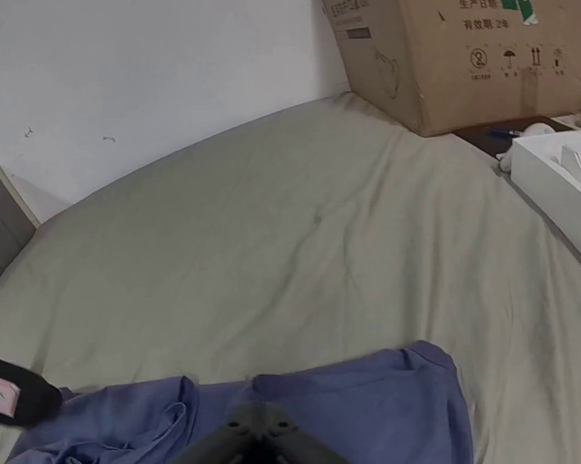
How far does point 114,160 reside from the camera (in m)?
1.131

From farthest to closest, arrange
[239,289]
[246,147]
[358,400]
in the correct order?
[246,147] → [239,289] → [358,400]

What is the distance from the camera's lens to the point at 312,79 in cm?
106.1

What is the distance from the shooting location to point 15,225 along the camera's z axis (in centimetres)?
104.2

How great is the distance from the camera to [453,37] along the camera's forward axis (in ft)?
1.530

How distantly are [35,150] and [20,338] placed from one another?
101.9 cm

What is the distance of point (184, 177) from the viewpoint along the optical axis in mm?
795

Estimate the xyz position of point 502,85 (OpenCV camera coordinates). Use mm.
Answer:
(435, -311, 512)

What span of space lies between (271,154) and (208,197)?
0.613ft

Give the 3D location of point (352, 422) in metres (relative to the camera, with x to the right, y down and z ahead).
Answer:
(0.044, 0.122, 0.177)

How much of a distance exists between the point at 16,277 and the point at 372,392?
1066 millimetres

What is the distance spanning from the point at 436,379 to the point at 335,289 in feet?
0.494

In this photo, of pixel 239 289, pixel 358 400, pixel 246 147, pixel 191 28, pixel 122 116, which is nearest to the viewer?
pixel 358 400

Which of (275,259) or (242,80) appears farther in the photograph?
(242,80)

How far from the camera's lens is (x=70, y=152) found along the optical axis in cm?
107.7

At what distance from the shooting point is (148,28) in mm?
890

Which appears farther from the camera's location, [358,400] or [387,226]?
[387,226]

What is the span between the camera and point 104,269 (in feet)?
1.724

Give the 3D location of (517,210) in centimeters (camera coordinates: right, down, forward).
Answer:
(28.7, -3.6, 33.5)

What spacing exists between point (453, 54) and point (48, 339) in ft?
2.906

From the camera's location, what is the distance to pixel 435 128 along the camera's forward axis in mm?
570

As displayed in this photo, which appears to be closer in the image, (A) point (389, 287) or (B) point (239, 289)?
(A) point (389, 287)

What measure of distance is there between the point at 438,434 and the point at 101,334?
420 mm
